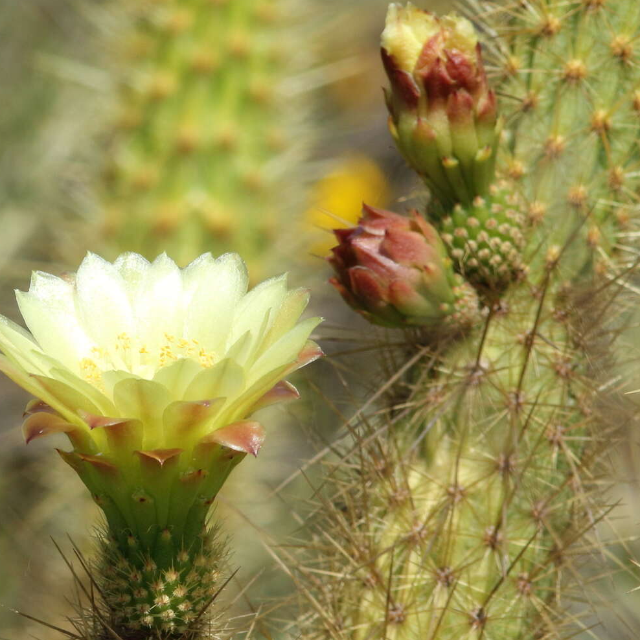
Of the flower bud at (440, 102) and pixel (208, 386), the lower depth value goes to pixel (208, 386).
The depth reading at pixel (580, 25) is 13.0 inches.
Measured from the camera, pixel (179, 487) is 10.4 inches away.
